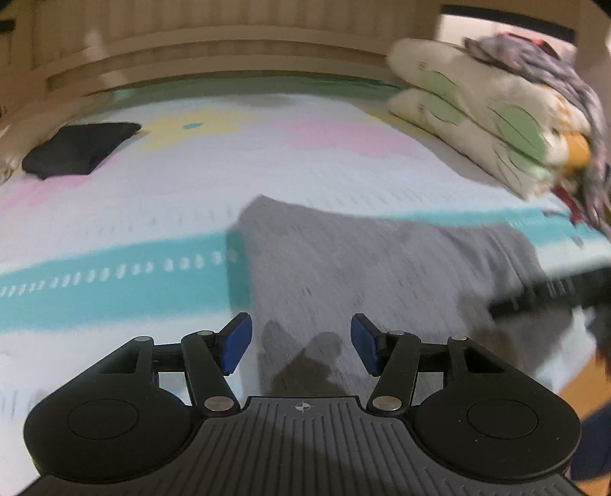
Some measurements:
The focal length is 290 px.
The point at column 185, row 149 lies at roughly 46.5 cm from the camera.
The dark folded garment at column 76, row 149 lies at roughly 41.3 cm from the camera.
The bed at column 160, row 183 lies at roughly 37.3 cm from the camera.
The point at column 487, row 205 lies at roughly 40.8 cm from the camera.
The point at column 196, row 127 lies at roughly 55.8 cm from the camera.
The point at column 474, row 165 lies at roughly 54.5 cm from the camera.
